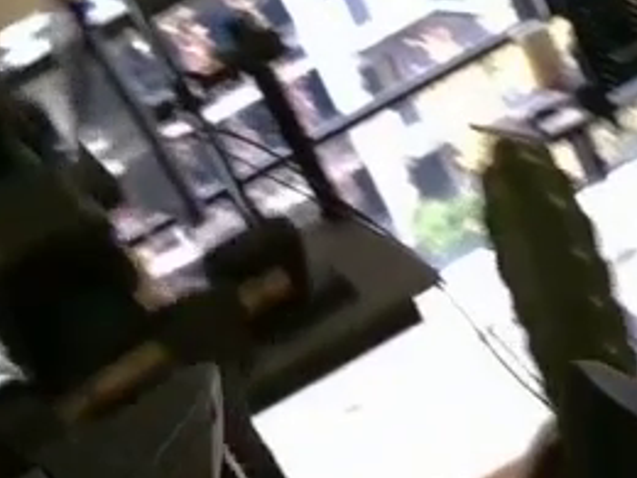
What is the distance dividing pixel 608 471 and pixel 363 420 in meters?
2.940

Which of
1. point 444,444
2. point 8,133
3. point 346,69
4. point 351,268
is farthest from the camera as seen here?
point 346,69

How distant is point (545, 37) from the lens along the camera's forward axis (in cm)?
273.8

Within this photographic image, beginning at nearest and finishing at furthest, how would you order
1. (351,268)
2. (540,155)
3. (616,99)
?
(540,155), (351,268), (616,99)

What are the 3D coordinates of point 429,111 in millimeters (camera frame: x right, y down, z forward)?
(518, -587, 3690)

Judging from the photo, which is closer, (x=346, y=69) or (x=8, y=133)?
(x=8, y=133)

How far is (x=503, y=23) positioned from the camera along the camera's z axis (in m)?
3.668

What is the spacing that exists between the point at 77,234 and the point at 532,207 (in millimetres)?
282

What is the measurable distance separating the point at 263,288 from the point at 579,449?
0.259 meters

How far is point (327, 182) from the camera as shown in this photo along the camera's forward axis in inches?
56.31

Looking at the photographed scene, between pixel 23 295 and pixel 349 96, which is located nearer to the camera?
pixel 23 295

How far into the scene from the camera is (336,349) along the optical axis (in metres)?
0.963

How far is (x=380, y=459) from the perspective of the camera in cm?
264.7

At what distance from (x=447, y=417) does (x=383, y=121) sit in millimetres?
1512

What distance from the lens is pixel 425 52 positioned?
3.648 meters

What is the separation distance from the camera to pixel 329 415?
3102 millimetres

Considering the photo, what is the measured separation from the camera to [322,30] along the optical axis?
11.672 feet

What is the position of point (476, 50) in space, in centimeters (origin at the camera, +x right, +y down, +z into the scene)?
(73.1, -86.8, 367.8)

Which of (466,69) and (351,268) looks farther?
(466,69)

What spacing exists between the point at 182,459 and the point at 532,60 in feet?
9.323

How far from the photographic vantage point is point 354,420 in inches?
117.92

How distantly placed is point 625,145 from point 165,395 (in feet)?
13.020

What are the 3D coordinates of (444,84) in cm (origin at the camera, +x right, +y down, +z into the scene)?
(58.2, -70.8, 366.9)
